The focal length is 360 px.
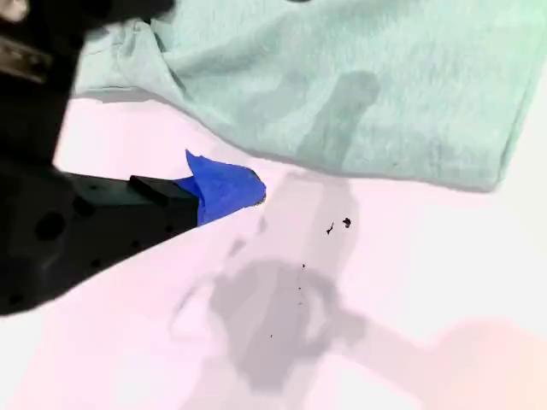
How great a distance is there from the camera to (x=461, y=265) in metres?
0.108

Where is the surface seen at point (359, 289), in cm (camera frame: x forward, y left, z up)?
(11.9, -2.2, -3.3)

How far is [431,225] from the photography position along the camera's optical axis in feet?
0.377

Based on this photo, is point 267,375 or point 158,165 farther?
point 158,165

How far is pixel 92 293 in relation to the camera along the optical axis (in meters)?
0.176

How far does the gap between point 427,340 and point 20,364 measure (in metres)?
0.195

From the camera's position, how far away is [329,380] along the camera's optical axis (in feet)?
0.381

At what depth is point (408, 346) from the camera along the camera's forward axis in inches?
4.27

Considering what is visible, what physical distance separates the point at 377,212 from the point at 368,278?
0.024 m

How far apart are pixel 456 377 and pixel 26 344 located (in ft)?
0.652

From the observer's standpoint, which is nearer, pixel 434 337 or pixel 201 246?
pixel 434 337

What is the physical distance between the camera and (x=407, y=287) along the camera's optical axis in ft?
0.370

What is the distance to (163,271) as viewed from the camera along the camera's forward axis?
0.524ft

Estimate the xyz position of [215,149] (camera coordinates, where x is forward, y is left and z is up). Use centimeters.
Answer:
(16.5, 3.4, 2.4)

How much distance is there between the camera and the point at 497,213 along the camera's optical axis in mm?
108

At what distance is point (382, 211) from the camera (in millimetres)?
123

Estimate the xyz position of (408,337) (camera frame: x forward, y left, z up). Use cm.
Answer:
(10.9, -3.4, -4.5)

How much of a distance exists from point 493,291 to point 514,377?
23 mm

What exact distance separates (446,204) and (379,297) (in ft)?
0.125

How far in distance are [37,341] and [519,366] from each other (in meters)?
0.206
